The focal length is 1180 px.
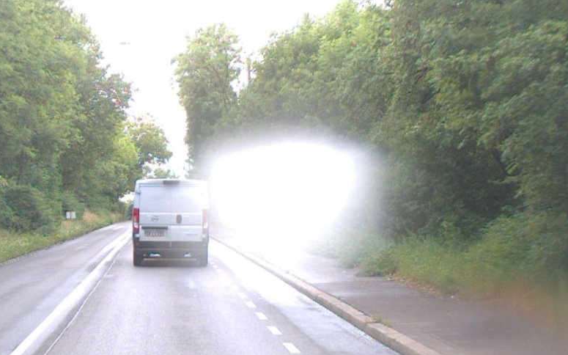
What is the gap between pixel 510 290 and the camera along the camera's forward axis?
16892mm

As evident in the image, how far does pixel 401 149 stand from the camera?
87.6ft

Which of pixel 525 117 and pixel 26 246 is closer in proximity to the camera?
pixel 525 117

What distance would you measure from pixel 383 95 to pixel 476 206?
19.2 feet

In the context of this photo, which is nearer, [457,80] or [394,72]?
[457,80]

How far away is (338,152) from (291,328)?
742 inches

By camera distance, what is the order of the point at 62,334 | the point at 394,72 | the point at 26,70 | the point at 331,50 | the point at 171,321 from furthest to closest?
1. the point at 26,70
2. the point at 331,50
3. the point at 394,72
4. the point at 171,321
5. the point at 62,334

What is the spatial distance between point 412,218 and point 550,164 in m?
11.9

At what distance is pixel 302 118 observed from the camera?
3931 cm

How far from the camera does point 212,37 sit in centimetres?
7567

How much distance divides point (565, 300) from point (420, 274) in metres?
6.12

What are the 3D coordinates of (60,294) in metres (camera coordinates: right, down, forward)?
(-4.22, 2.11, 22.12)

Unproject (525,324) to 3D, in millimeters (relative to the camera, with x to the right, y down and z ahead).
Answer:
(2994, 1750, 14986)

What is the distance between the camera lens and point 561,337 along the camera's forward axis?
44.4 ft

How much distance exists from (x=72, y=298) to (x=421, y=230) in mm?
9023

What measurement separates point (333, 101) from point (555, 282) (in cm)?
2087

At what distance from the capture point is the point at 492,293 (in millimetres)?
17576

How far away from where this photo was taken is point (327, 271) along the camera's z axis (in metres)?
26.9

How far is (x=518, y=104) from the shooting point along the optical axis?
600 inches

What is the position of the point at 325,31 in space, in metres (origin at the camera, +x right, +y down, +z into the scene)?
(1.42, -4.91, 42.23)

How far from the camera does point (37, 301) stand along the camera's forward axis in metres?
20.4

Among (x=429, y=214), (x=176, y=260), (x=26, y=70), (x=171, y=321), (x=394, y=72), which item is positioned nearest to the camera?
(x=171, y=321)
